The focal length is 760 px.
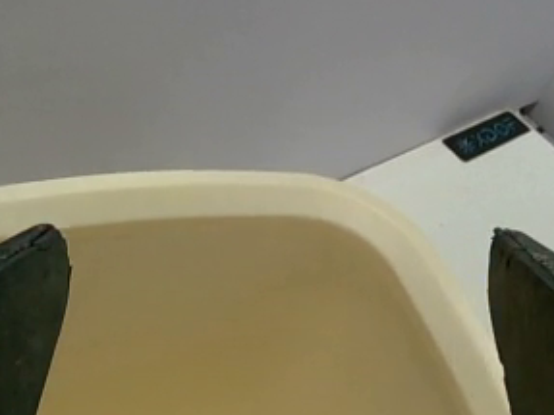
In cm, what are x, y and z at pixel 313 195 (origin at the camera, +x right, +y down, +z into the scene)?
(1.4, -0.5, 28.7)

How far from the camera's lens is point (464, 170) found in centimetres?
70.9

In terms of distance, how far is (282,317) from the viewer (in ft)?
1.090

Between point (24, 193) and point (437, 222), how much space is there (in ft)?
1.512

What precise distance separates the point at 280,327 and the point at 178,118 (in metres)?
0.182

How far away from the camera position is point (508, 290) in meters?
0.134

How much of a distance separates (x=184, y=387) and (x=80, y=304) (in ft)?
0.291

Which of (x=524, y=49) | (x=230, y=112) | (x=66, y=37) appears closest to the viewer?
(x=66, y=37)

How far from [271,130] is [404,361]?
0.918 feet

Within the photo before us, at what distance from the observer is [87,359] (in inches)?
12.44

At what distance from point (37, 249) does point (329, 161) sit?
1.662 ft

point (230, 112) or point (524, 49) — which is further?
point (524, 49)

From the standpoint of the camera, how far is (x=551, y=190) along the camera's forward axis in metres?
0.716

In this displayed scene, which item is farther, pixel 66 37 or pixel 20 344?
pixel 66 37

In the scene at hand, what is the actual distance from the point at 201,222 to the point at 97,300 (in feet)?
0.169

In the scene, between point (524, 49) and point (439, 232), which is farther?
point (524, 49)

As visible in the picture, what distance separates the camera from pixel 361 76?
1.870 ft

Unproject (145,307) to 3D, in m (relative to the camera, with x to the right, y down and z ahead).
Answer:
(-0.052, 0.039, 0.306)

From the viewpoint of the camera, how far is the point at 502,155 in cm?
73.6

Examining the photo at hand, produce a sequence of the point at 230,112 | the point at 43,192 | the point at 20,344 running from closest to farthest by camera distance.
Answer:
1. the point at 20,344
2. the point at 43,192
3. the point at 230,112

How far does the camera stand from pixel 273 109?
527 mm

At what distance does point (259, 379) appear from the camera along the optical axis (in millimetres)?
361

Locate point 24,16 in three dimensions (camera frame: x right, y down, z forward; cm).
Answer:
(-11.6, -8.8, 34.6)
